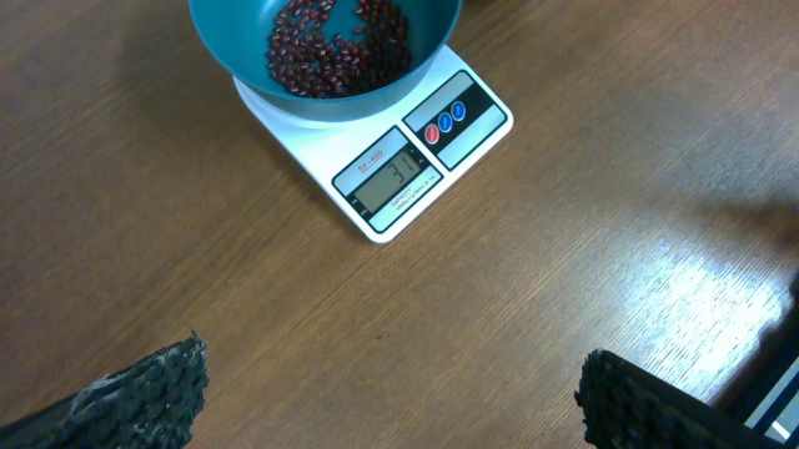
Question: Where do I need to move, side to side and up and down, to be pointing at the blue round button at (458, 107), in centimeters?
Answer: The offset is 4.7 centimetres to the right and 1.4 centimetres up.

Question: For alignment with the white scale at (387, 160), what lateral step should the arm take, in centimeters?
Answer: About 1.0 centimetres to the left.

Question: if the hand moves 56 centimetres straight ahead, does it still fall short of the blue round button at (458, 107)
Answer yes or no.
Answer: No.

Question: Question for the scene: gripper goes 9 centimetres ahead in its facing direction — is the white scale still beyond it? Answer yes or no.
Answer: Yes.

